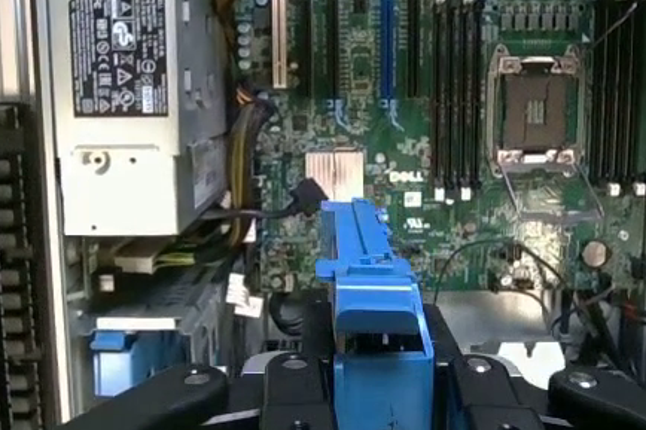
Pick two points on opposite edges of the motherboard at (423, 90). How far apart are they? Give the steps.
True span ~ 29.5 cm
Edge pixels: (265, 90), (643, 90)
Apparent span = 643 - 265 = 378 px
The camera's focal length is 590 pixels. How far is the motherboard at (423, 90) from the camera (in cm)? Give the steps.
Depth = focal length * true span / apparent span = 590 * 29.5 / 378 = 46.0 cm
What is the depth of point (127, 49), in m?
0.31
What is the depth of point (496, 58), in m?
0.45
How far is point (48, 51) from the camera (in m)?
0.30
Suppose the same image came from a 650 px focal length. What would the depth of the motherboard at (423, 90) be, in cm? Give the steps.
Depth = focal length * true span / apparent span = 650 * 29.5 / 378 = 50.7 cm
